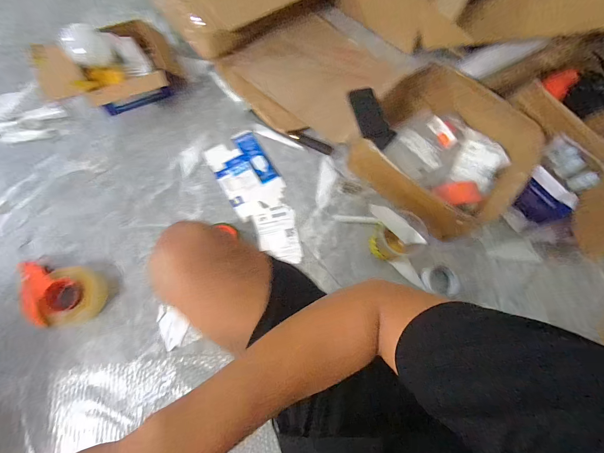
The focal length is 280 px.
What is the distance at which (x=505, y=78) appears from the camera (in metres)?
0.86

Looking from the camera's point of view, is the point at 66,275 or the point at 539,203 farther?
the point at 539,203

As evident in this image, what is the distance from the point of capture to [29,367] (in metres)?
0.66

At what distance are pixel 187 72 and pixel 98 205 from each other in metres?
0.49

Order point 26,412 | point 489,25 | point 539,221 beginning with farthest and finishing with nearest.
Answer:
1. point 539,221
2. point 489,25
3. point 26,412

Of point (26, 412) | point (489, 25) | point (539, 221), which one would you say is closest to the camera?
point (26, 412)

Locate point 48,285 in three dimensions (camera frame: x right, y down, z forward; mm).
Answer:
(-594, 137, 656)

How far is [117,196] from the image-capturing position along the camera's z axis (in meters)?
0.78

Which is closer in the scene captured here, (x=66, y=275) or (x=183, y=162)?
(x=66, y=275)

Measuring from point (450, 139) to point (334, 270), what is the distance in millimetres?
513

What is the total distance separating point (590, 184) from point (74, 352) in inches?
55.81

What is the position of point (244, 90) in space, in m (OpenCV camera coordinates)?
(-0.178, -0.421, 0.866)

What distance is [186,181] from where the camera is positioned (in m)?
0.81

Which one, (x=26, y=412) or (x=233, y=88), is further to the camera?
(x=233, y=88)

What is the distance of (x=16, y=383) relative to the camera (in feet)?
2.10

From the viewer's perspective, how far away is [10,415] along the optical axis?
618mm

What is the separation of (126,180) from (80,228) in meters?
0.17

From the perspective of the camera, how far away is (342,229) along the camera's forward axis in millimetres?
779

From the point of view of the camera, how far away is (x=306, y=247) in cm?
76.5

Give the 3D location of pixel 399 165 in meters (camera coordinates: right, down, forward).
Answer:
(0.287, -0.180, 0.826)

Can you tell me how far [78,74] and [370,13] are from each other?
2.994 ft

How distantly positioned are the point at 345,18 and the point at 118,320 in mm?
1149

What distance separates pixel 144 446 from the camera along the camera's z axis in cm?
20.0
